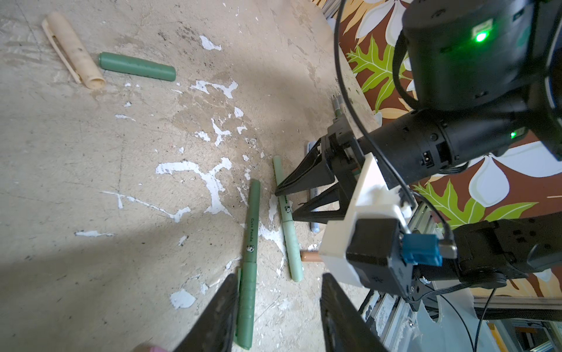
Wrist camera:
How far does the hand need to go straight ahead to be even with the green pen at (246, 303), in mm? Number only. 39
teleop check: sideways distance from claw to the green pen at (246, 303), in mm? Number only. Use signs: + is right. -26
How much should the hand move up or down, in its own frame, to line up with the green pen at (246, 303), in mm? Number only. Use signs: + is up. -74
